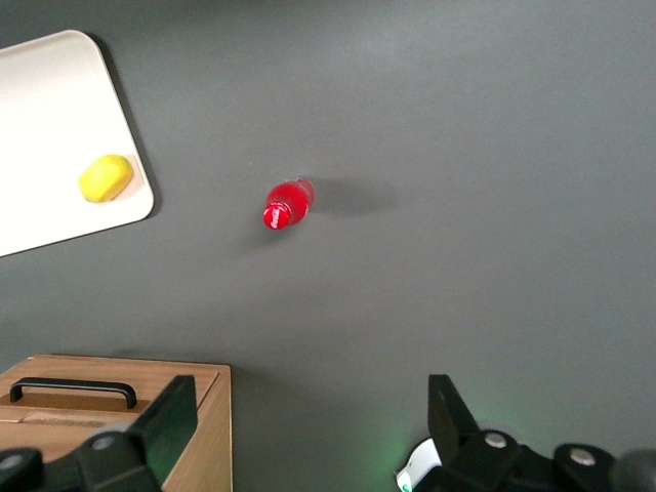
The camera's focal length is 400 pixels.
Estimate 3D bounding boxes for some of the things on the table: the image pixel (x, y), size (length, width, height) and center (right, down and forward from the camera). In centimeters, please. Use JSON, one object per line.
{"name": "red bottle", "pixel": [288, 203], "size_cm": [4.7, 4.3, 16.6], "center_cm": [-4.4, -6.0, 50.5]}

